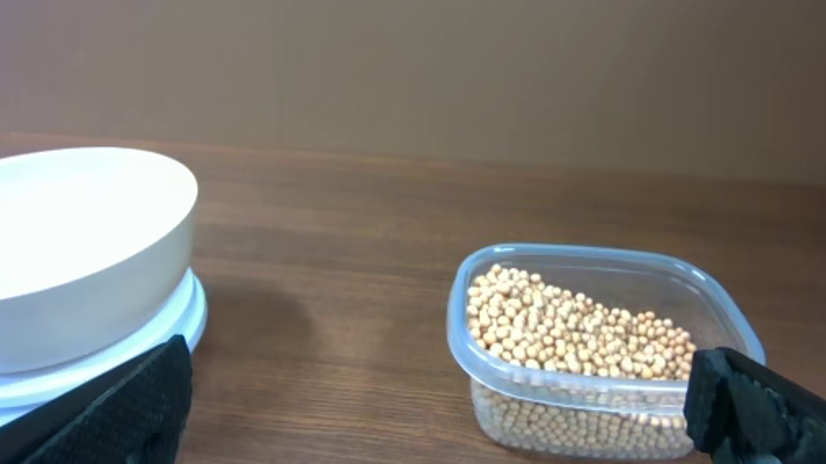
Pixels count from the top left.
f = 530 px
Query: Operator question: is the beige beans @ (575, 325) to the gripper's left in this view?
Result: no
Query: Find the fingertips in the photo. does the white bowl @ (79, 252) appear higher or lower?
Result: higher
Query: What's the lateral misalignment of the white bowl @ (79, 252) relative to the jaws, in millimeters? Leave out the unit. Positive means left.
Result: 257
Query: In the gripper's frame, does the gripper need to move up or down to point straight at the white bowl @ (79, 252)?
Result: down
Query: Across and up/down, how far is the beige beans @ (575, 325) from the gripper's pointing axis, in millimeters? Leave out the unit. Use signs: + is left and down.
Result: -73, 135
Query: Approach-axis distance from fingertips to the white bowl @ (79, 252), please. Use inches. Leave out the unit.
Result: 9.3
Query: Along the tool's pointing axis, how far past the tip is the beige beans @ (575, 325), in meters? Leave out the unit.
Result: 0.173
